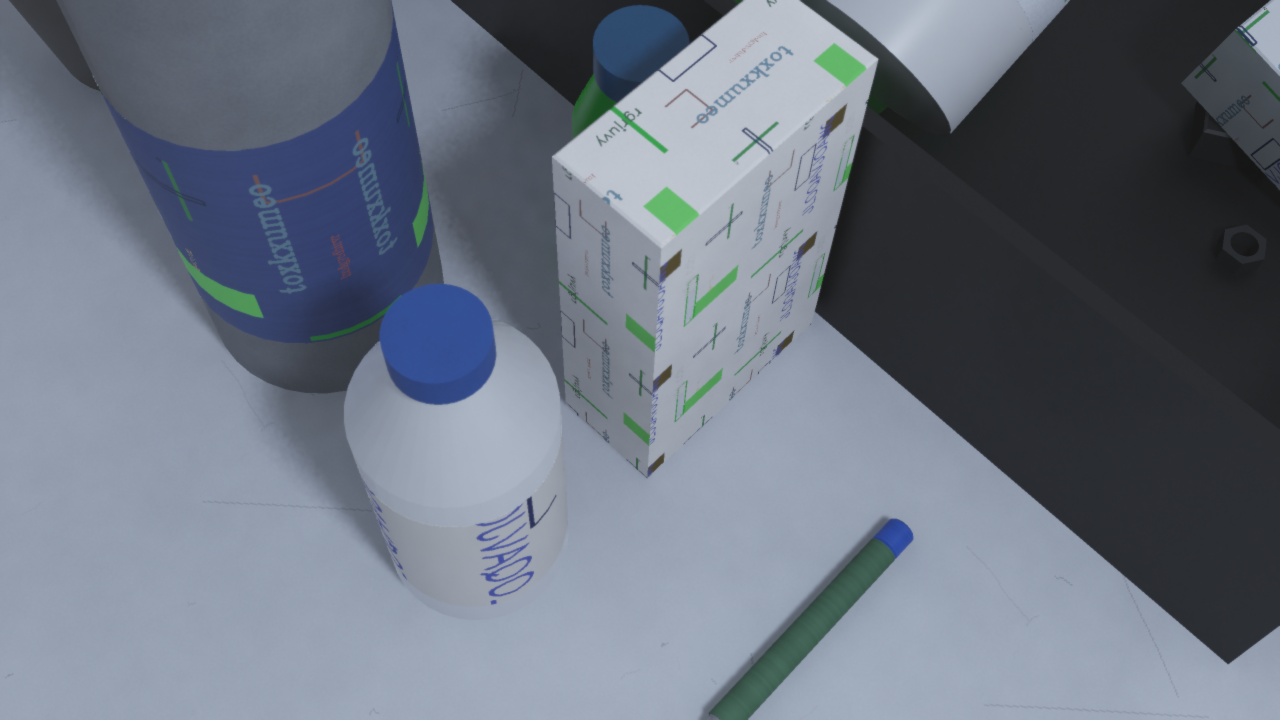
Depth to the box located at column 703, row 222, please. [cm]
About 41.3 centimetres.

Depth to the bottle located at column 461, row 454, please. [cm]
About 41.7 centimetres.

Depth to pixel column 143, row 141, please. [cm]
About 42.9 centimetres.

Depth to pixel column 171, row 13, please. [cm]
About 36.8 centimetres.

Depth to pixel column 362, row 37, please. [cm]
About 41.5 centimetres.

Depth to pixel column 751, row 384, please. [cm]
About 56.3 centimetres.

